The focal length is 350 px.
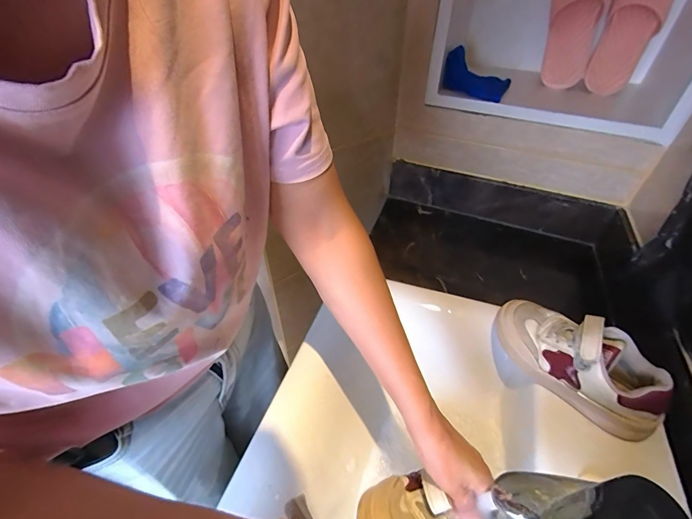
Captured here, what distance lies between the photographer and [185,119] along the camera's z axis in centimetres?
18.5

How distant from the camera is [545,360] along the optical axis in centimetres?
42.3

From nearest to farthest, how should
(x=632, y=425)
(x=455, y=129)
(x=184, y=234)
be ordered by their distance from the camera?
(x=184, y=234)
(x=632, y=425)
(x=455, y=129)

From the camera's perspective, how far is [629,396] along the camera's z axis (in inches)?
14.14

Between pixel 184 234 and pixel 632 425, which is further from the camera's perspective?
pixel 632 425

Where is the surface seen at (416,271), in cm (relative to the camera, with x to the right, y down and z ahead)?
(15.2, 2.7, 74.5)

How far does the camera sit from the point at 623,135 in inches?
24.99

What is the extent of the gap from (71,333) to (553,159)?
0.828 metres

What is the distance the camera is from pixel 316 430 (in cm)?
43.2

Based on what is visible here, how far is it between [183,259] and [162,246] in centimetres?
1.4

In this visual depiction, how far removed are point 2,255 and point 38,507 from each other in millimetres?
183

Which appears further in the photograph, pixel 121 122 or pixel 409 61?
pixel 409 61

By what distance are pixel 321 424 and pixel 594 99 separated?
824mm

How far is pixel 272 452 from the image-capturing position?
1.259 feet

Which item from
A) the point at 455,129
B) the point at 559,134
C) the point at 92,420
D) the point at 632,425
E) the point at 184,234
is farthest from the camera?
the point at 455,129

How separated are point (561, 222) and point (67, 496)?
0.909 metres

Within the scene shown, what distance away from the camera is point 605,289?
0.683 meters

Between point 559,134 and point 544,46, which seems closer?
point 559,134

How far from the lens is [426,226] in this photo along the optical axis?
845mm

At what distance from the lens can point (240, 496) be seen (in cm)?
35.3

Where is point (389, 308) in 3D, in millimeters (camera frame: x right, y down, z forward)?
(43, 49, 343)

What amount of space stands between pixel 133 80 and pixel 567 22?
35.40 inches

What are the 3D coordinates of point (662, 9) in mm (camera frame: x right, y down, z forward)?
(589, -466, 644)
